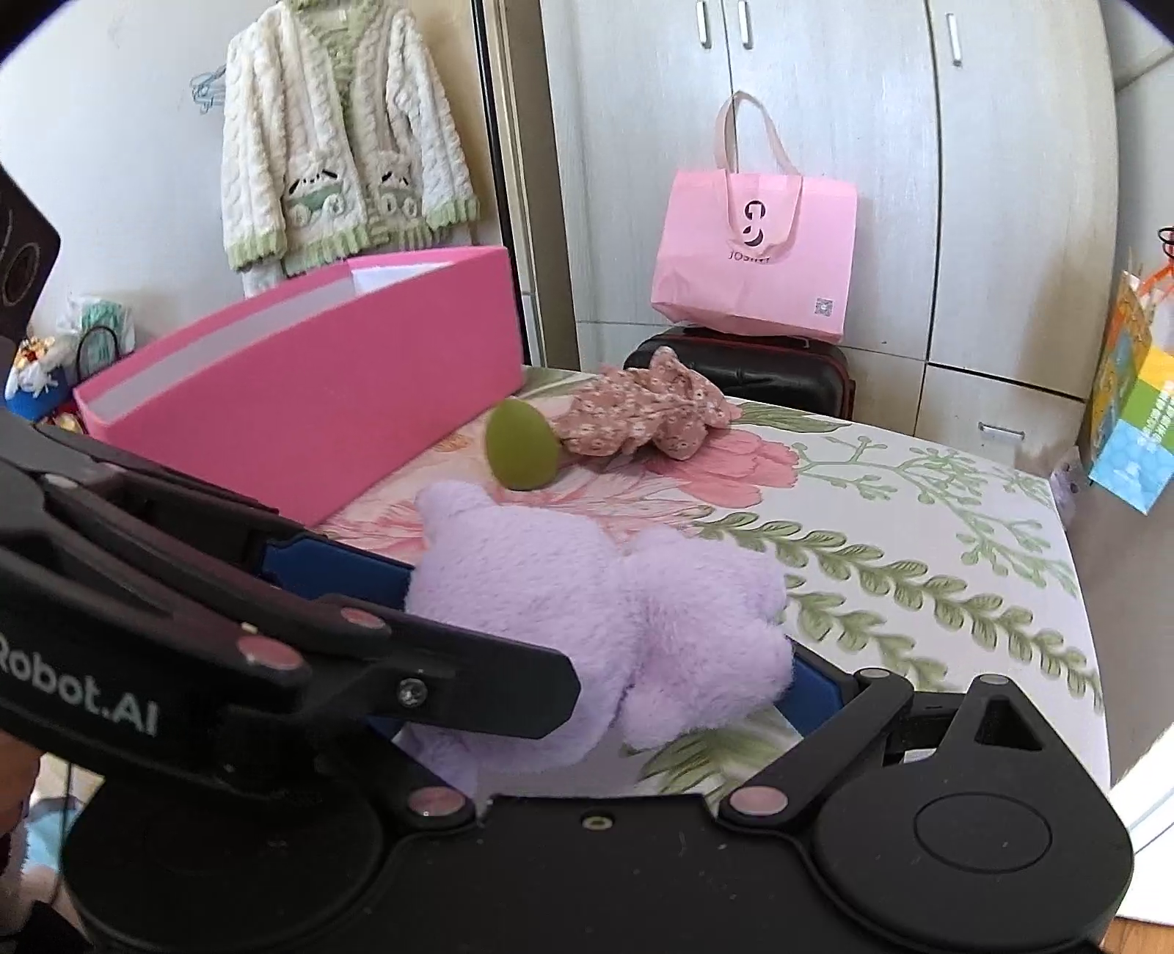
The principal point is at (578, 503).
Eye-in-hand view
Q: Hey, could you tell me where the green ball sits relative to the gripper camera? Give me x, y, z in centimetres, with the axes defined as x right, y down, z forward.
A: (-3.7, -3.7, 27.9)
